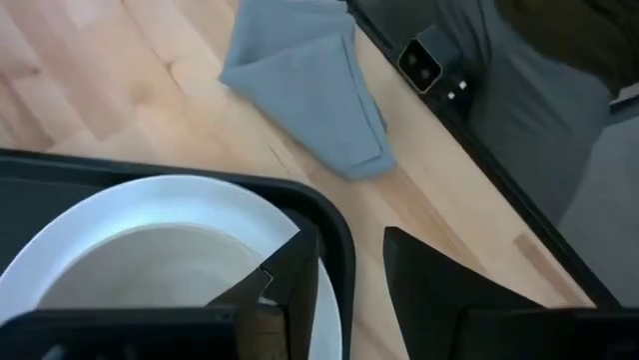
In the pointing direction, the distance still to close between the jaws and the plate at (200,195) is 17 centimeters.
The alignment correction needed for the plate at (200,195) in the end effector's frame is 12 centimeters to the left and 5 centimeters down.
